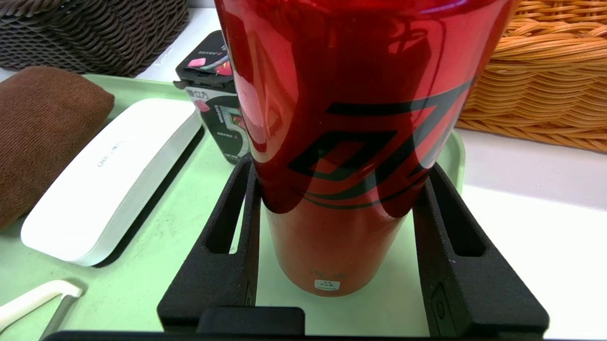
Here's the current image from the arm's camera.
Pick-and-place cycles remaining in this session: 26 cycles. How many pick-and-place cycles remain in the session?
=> There are 26 cycles remaining in the session.
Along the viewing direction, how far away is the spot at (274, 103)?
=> ~0.072 m
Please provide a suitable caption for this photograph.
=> A black gripper holds a shiny red container above a pale green tray, with woven baskets in the background.
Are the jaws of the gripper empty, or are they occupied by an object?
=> The jaws are occupied by a glossy red object with dark markings.
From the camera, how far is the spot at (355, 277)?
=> ~0.137 m
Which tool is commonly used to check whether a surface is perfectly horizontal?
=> A spirit level.
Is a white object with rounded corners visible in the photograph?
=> Yes, it is.
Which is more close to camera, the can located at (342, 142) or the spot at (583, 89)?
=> The can located at (342, 142)
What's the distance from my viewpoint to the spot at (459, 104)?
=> ~0.075 m
